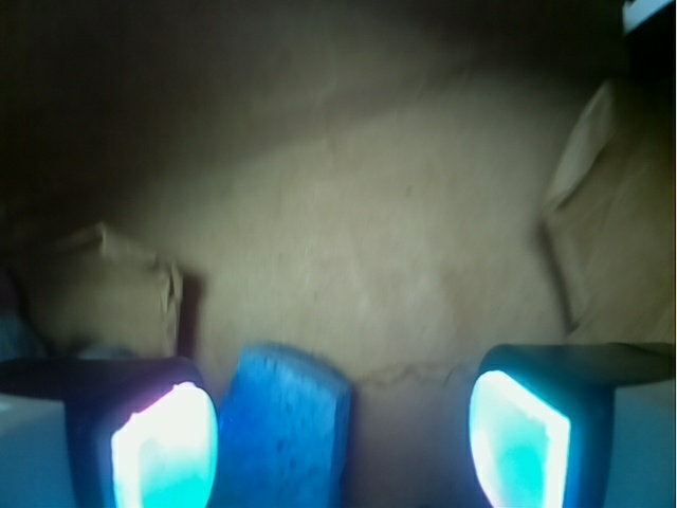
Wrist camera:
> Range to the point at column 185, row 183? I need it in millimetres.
114
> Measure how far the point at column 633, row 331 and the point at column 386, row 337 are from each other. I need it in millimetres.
62
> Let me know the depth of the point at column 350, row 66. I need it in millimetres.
103
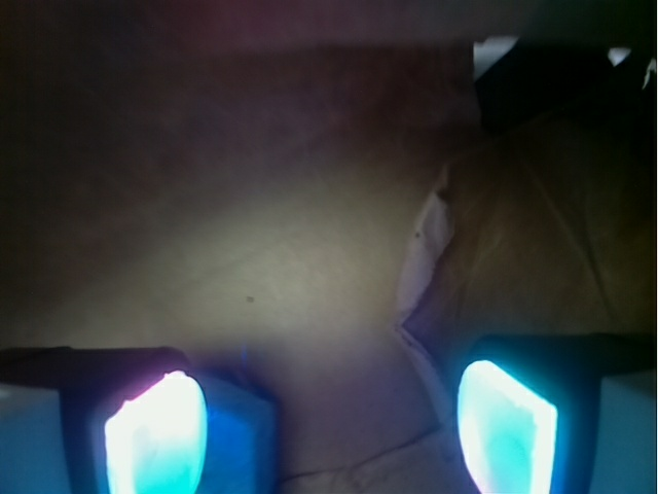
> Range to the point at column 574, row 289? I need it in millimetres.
88
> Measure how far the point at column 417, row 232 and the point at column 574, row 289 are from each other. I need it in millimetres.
45
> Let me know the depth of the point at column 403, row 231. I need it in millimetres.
98
